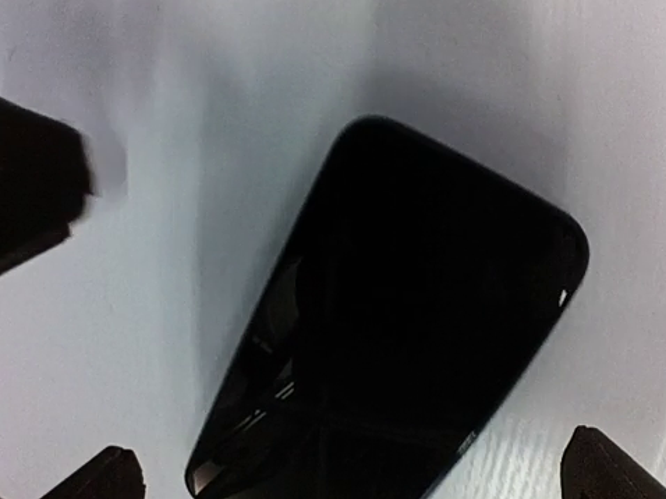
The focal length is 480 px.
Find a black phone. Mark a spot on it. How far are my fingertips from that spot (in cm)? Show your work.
Where the fingertips would meet: at (338, 479), depth ≈ 9.3 cm
Black phone: at (424, 276), depth ≈ 12.5 cm
Ahead = object depth - fingertip depth = 12.5 - 9.3 = 3.2 cm
Right of the fingertips ≈ 2.3 cm
Down from the fingertips ≈ -4.1 cm
Distance = √(ahead² + right² + down²) = √(3.2² + 2.3² + (-4.1)²) = 5.7 cm
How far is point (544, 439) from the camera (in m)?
0.120
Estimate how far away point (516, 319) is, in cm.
11.9
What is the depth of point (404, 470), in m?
0.132
